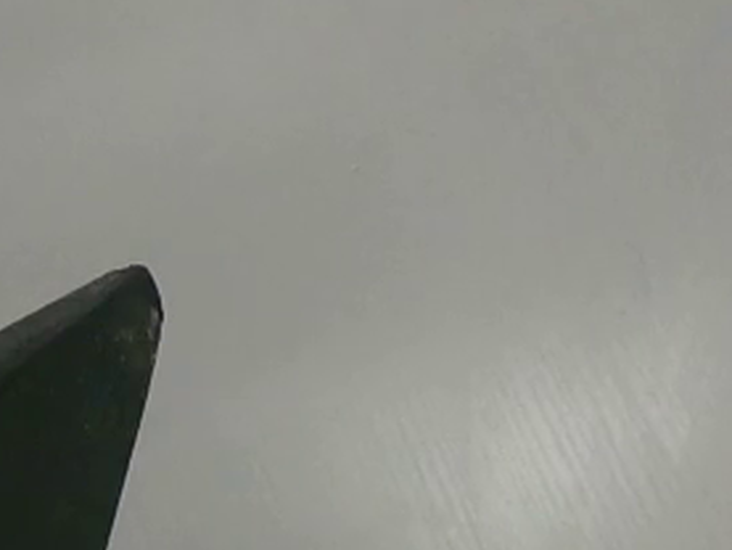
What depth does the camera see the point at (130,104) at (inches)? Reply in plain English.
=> The range from the camera to the point at (130,104) is 16.3 inches.
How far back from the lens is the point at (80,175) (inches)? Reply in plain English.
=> The image puts the point at (80,175) at a depth of 16.0 inches.
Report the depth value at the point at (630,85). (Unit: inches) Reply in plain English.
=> From where the picture was taken, the point at (630,85) is about 16.9 inches away.
